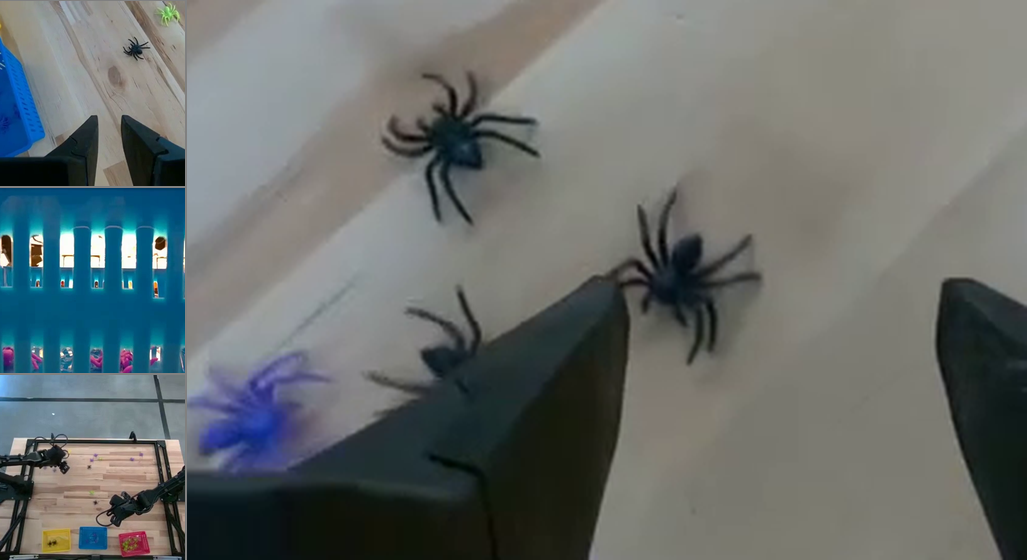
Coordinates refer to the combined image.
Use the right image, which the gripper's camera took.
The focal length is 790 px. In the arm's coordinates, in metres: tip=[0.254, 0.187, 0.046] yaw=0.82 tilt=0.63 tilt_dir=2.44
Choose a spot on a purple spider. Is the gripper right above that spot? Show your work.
Purple spider: pixel (247, 413)
Spot straight below the gripper: (782, 349)
Offset right in the image ≈ -0.110 m
Offset up in the image ≈ -0.012 m
Image right, in the arm's axes = (cos(yaw), sin(yaw)) = (cos(0.82), sin(0.82)) = (0.682, 0.731)
Image up, in the arm's axes = (-sin(yaw), cos(yaw)) = (-0.731, 0.682)
Move = offset right * image right + offset up * image up = -0.110 * (0.682, 0.731) + (-0.012) * (-0.731, 0.682) = (-0.066, -0.089) m
Goal = tip + move = (0.254, 0.187) + (-0.066, -0.089) = (0.188, 0.098) m
Distance to move = sqrt((-0.066)^2 + (-0.089)^2) = 0.111 m
Lined up (within 0.02 m)? 0.111 >= 0.02, so no
